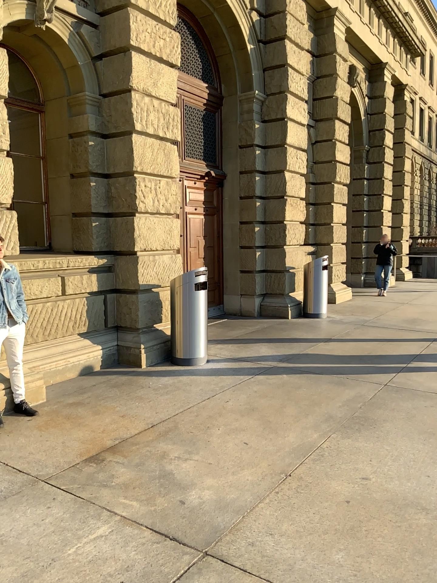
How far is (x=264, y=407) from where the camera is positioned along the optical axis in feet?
15.2

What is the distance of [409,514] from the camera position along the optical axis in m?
2.91

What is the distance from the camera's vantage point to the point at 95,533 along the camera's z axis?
2.73 meters

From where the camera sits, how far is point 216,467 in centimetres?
349

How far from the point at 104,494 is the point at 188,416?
1.43 meters

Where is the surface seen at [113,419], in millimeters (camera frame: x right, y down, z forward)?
(-954, 1230, 4441)

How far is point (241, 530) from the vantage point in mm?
2748

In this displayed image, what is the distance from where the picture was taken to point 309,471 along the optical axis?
11.2ft

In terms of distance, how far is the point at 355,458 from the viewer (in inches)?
141

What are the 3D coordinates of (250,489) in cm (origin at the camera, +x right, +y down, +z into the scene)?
(22, 135, 318)

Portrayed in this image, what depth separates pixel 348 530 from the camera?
2.76 meters

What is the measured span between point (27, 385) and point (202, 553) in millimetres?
2897

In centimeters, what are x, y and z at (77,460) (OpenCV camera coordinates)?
(-104, 130, 359)

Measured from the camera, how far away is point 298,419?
14.2 feet

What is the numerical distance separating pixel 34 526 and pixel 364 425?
2.67 metres
